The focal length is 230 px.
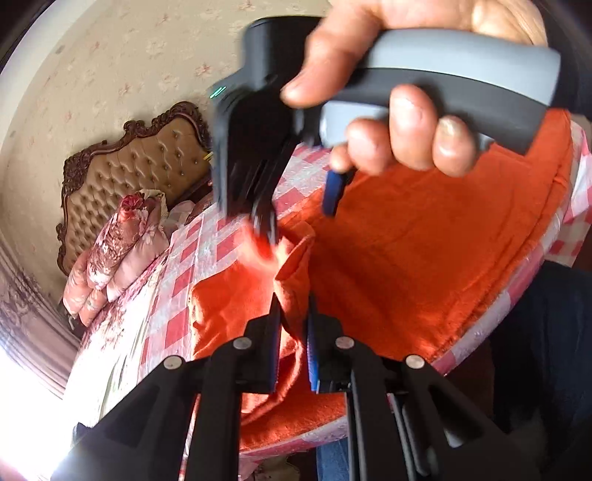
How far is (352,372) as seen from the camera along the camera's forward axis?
65mm

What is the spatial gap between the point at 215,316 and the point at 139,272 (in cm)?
112.5

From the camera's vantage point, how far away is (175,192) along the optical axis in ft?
4.553

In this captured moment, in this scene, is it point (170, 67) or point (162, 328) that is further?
point (170, 67)

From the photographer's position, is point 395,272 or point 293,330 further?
point 395,272

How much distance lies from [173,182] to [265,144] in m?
1.516

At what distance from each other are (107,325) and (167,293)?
3.304 feet

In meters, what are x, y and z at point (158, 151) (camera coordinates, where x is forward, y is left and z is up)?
(1.231, 0.892, 0.608)

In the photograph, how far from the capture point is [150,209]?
3.634 feet

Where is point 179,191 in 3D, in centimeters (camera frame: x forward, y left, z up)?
(139.1, 77.5, 36.0)

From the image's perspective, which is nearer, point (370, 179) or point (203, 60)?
point (370, 179)

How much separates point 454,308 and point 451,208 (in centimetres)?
9.3

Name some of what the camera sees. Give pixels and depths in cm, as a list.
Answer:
- tufted headboard [147,162]: 124.4 cm
- red-and-white checked cover [207,259]: 36.1 cm

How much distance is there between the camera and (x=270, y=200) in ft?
0.503

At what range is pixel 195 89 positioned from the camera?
3.800ft

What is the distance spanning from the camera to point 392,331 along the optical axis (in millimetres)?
130

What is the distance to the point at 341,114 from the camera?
0.313ft

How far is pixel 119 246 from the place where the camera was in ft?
3.012
